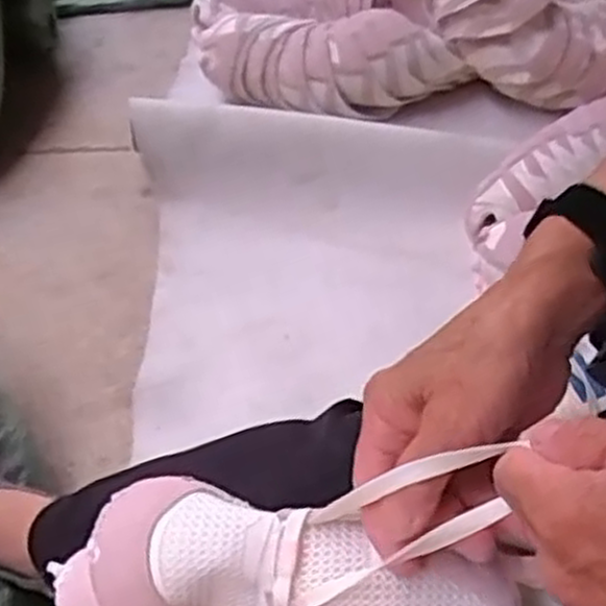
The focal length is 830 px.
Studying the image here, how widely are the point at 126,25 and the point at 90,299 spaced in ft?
2.419

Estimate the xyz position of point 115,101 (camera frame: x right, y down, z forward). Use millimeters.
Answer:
(-302, -326, 1401)

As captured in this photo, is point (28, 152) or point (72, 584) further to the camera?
point (28, 152)

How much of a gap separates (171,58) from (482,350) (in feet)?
4.274

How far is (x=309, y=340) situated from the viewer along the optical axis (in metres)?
0.981

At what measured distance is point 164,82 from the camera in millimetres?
1473

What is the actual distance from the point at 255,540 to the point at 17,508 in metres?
0.413

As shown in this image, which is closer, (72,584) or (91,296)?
(72,584)

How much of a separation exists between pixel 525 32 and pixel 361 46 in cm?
24.3

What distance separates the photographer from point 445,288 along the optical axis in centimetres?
101.1

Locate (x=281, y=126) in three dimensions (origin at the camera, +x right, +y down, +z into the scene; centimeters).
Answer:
(-2.9, -24.9, 119.5)

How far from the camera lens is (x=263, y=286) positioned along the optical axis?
3.440 ft

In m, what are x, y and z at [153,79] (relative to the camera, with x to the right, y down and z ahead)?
(-0.252, -0.381, 1.470)

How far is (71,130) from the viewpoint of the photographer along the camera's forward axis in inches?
52.05

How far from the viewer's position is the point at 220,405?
3.037 ft

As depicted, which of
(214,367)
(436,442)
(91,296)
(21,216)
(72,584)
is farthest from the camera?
(21,216)

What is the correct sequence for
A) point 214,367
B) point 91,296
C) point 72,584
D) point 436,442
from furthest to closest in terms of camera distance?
point 91,296, point 214,367, point 72,584, point 436,442

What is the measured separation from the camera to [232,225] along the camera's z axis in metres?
1.125

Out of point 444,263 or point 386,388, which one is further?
point 444,263

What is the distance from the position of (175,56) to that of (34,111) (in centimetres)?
30.5

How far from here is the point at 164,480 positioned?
0.410 meters

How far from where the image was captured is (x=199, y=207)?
1139mm

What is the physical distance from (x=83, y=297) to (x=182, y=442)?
0.903ft
